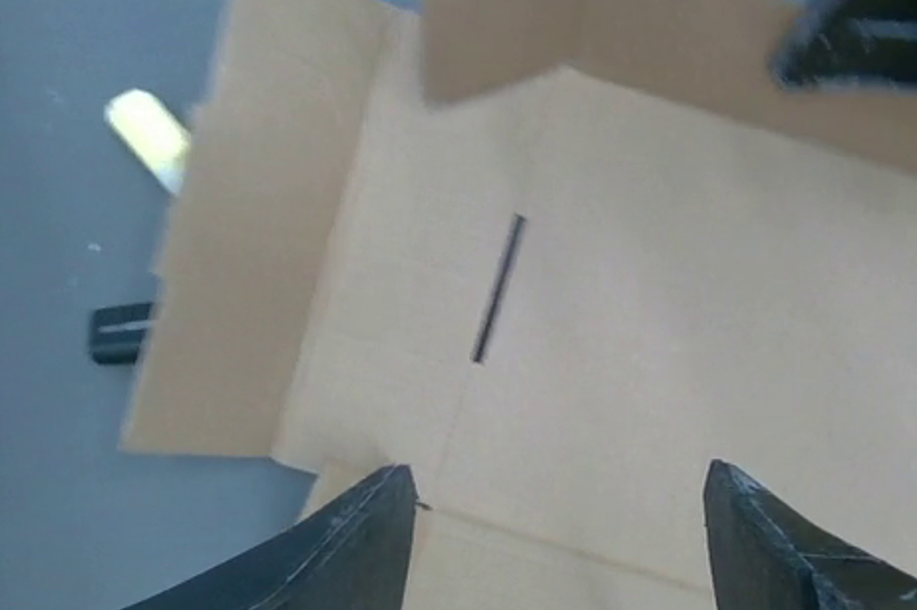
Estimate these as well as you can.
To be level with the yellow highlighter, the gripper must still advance 23.0 centimetres.
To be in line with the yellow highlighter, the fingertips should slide 18.8 centimetres to the left.
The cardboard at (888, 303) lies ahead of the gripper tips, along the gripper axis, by 13.7 centimetres.
